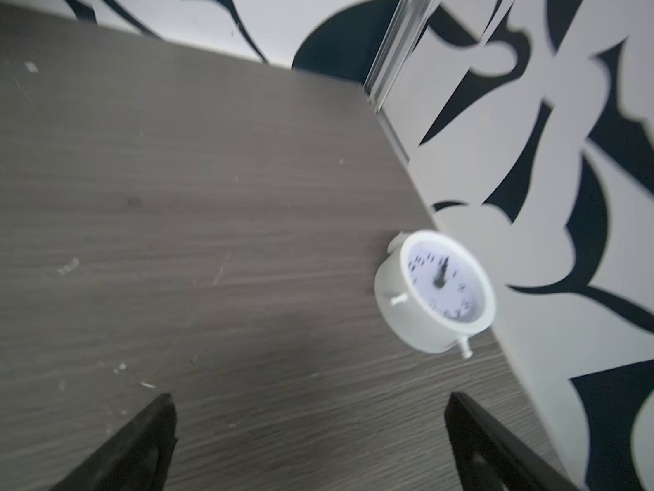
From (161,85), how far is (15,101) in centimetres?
12.1

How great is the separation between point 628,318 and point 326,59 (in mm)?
483

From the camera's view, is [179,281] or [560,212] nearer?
[179,281]

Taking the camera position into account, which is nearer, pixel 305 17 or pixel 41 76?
pixel 41 76

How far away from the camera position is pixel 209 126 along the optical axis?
0.286 meters

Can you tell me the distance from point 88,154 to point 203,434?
220mm

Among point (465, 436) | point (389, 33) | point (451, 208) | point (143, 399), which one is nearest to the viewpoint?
point (465, 436)

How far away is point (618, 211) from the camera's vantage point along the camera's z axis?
24.3cm

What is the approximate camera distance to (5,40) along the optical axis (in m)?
0.252

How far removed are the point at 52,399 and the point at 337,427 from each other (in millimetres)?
156

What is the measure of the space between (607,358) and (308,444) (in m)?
0.267

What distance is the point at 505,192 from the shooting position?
326 mm

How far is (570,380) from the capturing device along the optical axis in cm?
27.4

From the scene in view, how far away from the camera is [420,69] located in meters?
0.441

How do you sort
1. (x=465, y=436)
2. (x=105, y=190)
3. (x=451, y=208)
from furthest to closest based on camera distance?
(x=451, y=208), (x=105, y=190), (x=465, y=436)

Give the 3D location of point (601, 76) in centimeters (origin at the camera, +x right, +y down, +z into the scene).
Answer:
(23.5, -13.5, 25.2)

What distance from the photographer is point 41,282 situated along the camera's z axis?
0.159 meters

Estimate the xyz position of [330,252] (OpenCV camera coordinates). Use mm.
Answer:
(2, 6, 250)

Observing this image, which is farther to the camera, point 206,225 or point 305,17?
point 305,17

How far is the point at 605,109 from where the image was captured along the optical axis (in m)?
0.251

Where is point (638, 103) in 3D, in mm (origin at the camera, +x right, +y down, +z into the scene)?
(245, -104, 233)

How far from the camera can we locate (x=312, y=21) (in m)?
0.421

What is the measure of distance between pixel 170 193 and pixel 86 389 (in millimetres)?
140
